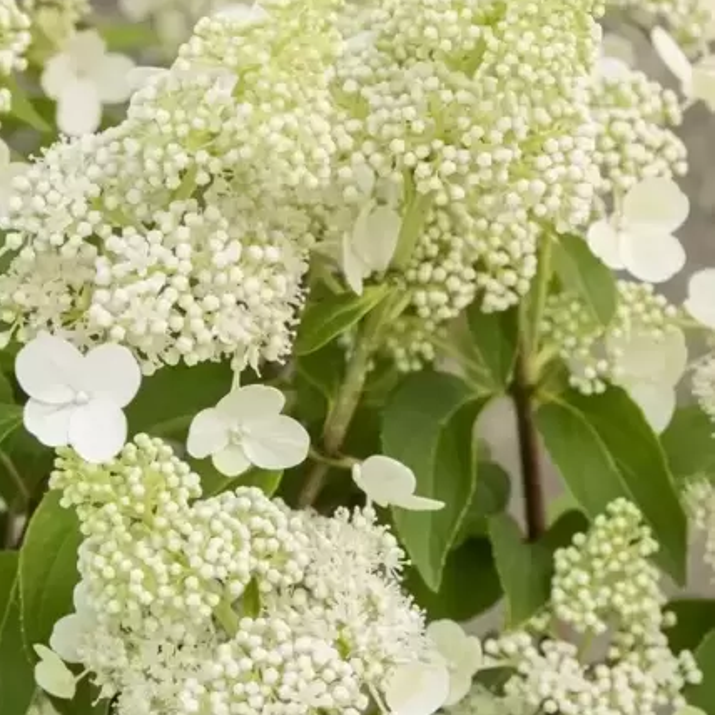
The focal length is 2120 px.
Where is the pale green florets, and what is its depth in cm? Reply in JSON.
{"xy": [226, 615], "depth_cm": 56.4}
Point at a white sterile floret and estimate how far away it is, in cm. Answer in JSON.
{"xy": [77, 395], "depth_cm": 56.8}
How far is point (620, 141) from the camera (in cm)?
65.6
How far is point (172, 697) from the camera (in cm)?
56.1
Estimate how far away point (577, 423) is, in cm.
70.0
